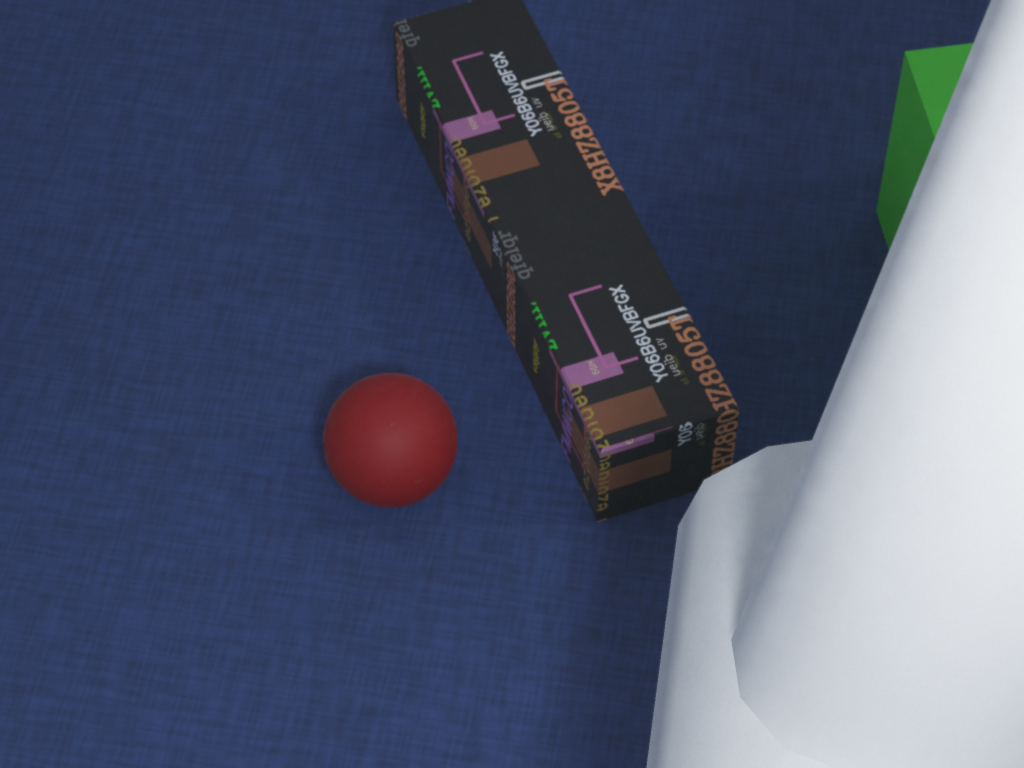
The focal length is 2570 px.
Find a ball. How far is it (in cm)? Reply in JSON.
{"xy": [390, 440], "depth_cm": 74.0}
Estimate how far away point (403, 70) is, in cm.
84.1
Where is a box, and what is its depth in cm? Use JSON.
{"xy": [563, 257], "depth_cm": 77.7}
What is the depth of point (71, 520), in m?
0.767
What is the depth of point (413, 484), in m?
0.746
